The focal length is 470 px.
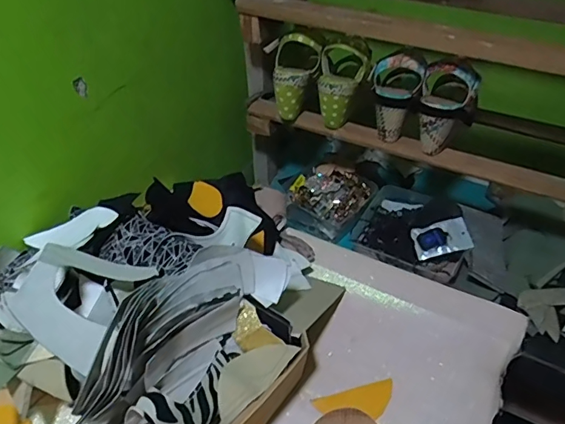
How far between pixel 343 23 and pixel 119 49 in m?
0.321

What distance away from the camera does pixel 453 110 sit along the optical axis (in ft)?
2.251

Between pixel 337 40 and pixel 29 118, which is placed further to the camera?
pixel 337 40

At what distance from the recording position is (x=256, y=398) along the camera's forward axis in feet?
1.673

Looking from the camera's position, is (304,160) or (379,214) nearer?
(379,214)

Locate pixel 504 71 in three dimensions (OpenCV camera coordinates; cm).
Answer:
(36.9, -23.4, 79.0)

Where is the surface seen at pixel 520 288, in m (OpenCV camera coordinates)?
(0.442, 0.142, 0.881)

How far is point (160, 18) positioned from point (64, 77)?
0.704 ft

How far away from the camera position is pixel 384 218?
36.74 inches

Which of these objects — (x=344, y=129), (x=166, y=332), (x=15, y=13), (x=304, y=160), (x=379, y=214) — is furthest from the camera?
(x=304, y=160)

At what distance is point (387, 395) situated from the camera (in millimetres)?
608

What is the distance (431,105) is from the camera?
694 millimetres

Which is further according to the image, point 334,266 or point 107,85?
point 334,266

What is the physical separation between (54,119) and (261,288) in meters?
0.341

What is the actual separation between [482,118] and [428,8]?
0.211m

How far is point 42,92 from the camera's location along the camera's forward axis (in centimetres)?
58.5

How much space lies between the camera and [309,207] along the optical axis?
94.7cm

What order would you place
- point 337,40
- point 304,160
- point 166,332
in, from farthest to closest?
point 304,160
point 337,40
point 166,332

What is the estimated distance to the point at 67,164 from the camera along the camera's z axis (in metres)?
0.642

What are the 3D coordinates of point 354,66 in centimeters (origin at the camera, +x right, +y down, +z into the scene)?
(13.4, -27.3, 88.8)

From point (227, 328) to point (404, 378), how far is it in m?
0.252

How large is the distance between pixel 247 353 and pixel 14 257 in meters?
0.322

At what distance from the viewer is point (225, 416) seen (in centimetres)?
51.0
